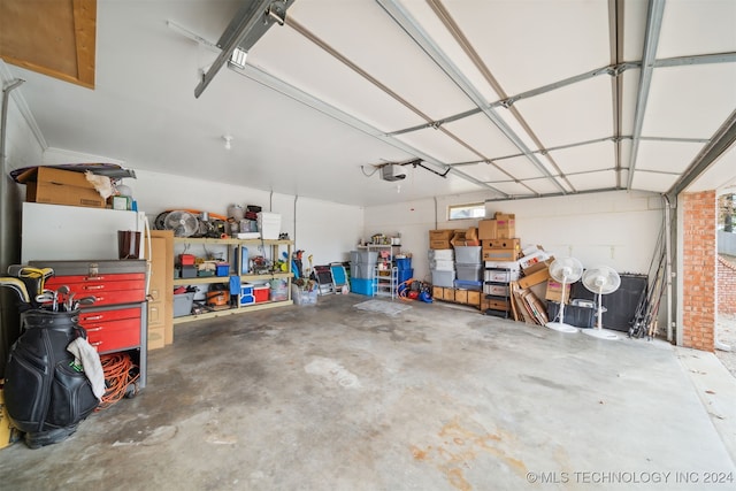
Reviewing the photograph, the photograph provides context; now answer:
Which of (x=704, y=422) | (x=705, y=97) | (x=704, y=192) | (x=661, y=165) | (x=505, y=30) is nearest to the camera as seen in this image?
(x=505, y=30)

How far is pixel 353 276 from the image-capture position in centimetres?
793

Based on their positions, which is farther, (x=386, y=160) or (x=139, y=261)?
(x=386, y=160)

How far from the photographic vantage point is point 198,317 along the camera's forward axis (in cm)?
488

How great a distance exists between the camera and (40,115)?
2.85 m

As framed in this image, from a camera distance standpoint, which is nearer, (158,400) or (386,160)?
(158,400)

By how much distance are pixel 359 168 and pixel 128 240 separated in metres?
3.10

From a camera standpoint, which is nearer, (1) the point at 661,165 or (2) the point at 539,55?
(2) the point at 539,55

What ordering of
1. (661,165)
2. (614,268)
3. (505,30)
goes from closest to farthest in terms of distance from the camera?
1. (505,30)
2. (661,165)
3. (614,268)

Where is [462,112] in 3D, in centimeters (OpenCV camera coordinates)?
(80, -112, 224)

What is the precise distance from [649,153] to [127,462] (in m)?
5.26

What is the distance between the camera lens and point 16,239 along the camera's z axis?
9.09 feet

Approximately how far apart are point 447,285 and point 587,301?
2.60 metres

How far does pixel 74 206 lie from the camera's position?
2586 millimetres

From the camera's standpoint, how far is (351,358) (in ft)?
10.9

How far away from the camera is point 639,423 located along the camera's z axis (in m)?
2.18

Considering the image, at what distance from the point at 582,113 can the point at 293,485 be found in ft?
11.0

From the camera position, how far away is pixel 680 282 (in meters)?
4.10

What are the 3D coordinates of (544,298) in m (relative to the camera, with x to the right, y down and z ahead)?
(3.63, 1.09, 5.48)

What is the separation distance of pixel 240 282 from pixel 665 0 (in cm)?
616

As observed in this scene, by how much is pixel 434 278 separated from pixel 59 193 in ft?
20.8

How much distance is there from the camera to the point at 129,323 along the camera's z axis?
2.46 meters

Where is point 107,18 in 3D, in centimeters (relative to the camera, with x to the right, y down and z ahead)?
(-147, -128, 151)
